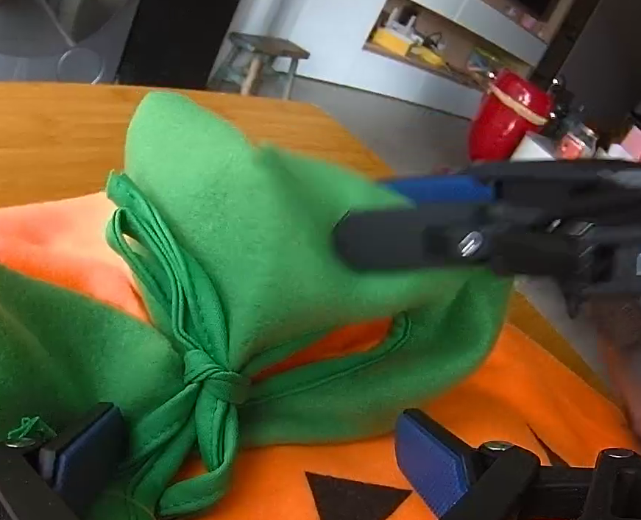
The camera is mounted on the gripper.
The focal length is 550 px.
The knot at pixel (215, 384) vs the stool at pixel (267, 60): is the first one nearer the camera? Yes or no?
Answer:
Yes.
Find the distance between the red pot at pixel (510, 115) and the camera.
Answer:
6.3 feet.
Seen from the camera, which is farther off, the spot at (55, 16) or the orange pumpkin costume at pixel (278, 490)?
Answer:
The spot at (55, 16).
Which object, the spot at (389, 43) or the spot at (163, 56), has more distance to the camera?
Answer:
The spot at (389, 43).
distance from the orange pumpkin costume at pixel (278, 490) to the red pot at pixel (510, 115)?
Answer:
6.5 feet.
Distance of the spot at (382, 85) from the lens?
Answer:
9.4 feet.
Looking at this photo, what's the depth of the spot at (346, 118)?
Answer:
7.6 feet.
